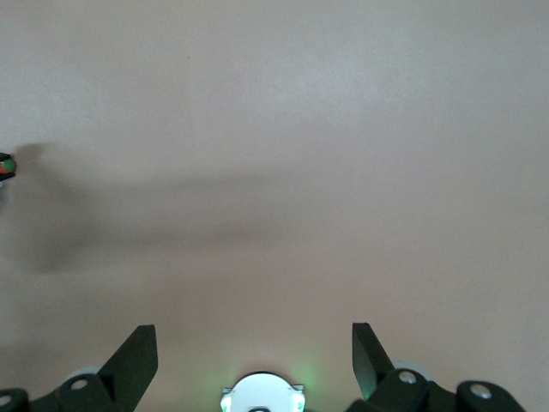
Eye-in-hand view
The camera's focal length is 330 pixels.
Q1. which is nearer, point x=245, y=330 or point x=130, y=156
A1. point x=130, y=156

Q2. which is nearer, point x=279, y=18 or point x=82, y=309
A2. point x=279, y=18

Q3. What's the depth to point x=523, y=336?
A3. 28.4 inches

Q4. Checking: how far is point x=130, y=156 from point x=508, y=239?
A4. 30.1 inches

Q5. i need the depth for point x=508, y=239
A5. 26.2 inches

